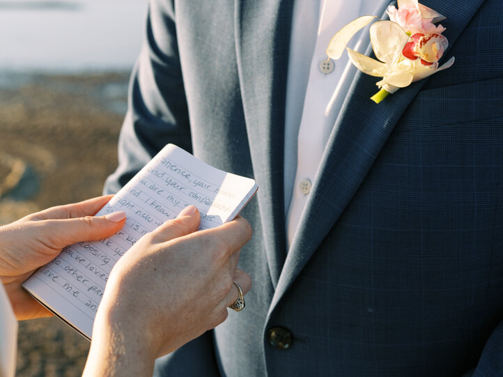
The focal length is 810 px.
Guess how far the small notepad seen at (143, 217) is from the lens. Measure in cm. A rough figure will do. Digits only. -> 46
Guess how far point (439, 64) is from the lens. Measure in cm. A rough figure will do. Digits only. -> 43
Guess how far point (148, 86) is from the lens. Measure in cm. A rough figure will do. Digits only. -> 58
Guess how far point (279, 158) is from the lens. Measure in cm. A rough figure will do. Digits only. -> 49
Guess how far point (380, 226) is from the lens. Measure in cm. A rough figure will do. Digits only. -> 46
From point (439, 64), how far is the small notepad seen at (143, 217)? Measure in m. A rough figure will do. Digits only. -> 0.18
